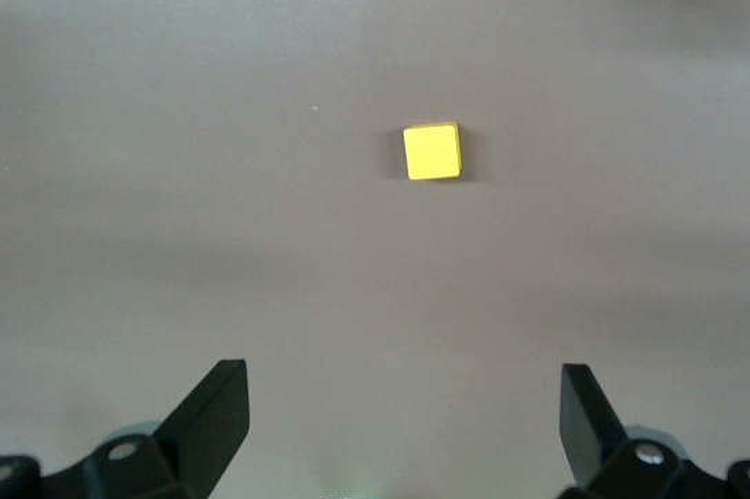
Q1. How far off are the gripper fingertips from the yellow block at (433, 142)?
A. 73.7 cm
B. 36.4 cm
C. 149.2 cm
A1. B.

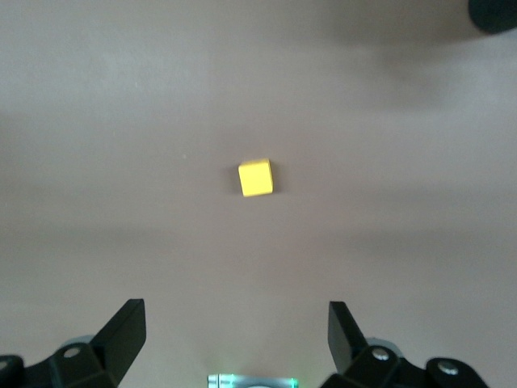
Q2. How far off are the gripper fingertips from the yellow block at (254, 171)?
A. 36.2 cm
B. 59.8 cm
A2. A.

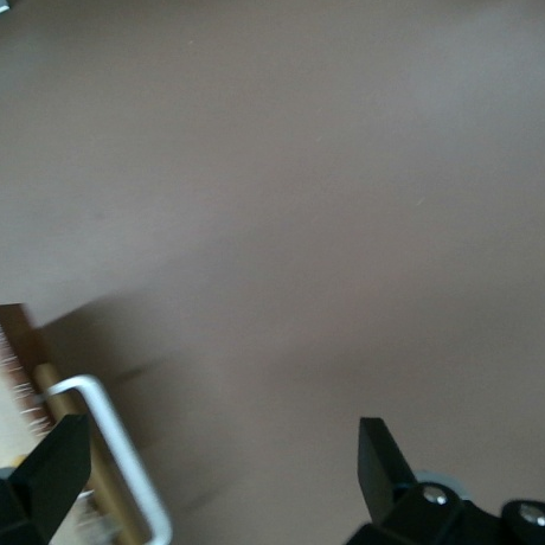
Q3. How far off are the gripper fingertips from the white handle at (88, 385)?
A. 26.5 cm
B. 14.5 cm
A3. A.

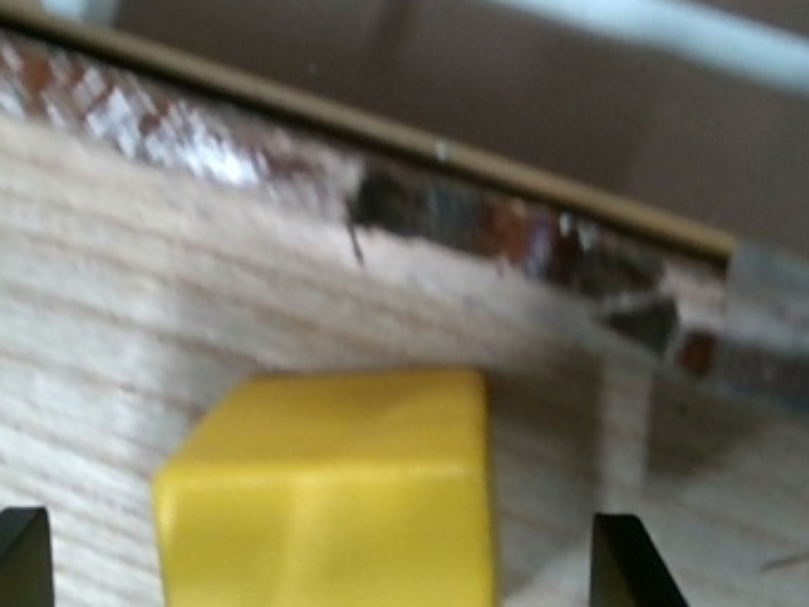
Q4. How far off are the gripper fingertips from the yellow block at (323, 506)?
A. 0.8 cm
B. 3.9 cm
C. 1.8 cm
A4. B.

